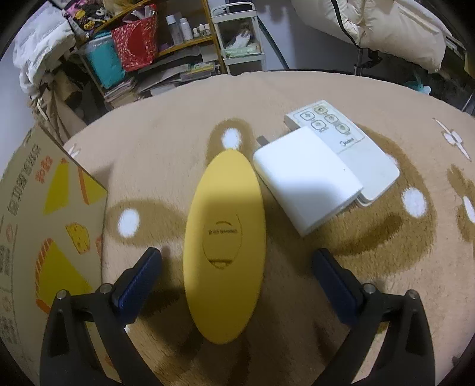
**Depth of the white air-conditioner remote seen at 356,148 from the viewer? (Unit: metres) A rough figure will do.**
Roughly 0.12m

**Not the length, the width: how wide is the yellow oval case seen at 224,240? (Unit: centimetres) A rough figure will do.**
Roughly 6cm

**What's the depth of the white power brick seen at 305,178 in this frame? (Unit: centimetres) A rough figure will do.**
Roughly 11cm

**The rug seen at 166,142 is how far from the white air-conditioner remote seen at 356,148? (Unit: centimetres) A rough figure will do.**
Roughly 18cm

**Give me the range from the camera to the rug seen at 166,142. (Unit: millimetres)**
Roughly 183mm

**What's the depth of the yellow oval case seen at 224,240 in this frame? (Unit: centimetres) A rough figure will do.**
Roughly 11cm

